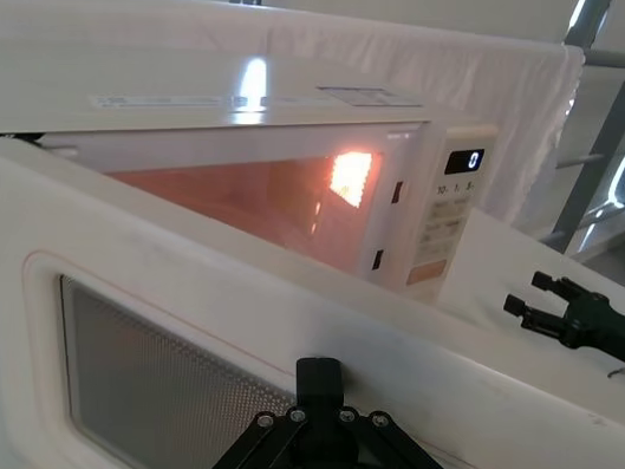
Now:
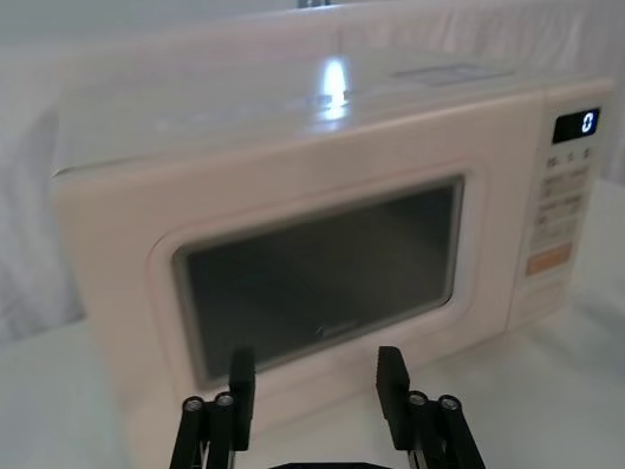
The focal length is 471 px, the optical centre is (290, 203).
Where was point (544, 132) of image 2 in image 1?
[438, 163]
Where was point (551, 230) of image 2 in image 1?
[432, 247]
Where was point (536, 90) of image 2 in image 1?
[438, 125]
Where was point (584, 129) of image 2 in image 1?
[470, 165]
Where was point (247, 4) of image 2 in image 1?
out of view
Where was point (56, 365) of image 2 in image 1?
out of view
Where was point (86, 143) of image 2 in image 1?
[12, 108]
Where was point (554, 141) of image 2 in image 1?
[446, 172]
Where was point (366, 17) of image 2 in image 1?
[296, 24]
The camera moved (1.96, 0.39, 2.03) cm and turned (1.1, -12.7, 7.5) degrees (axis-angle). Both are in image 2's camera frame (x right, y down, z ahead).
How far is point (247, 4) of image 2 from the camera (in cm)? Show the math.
Same point in image 1: out of view, so can't triangulate
Depth by eye ≈ 80.7 cm
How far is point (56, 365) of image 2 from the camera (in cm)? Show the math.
Same point in image 1: out of view, so can't triangulate
Depth by eye ≈ 48.1 cm
